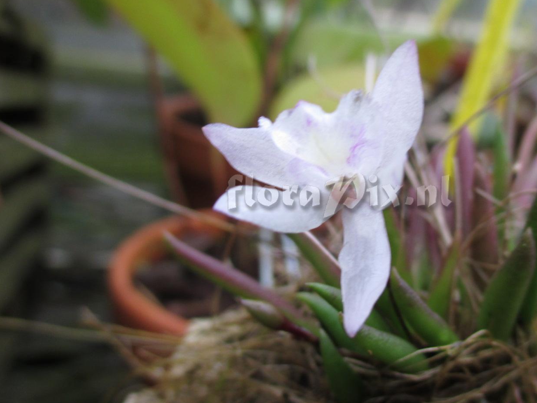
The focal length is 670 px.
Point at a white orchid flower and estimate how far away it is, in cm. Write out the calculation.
Position in the image: (326, 160)
Endpoints: (346, 330), (404, 43)
Size in pixels = √((404 - 346)² + (330 - 43)²) = 293 px
Actual size ≈ 4.8 cm
Depth = focal length · actual size / size in pixels = 670 · 4.8 / 293 = 11.0 cm
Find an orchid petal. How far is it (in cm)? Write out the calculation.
Position in the image: (362, 264)
Endpoints: (354, 335), (368, 204)
Size in pixels = √((368 - 354)² + (335 - 204)²) = 132 px
Actual size ≈ 2.1 cm
Depth = focal length · actual size / size in pixels = 670 · 2.1 / 132 = 10.7 cm
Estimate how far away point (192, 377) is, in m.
0.173
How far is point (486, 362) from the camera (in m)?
0.147
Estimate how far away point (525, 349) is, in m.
0.145
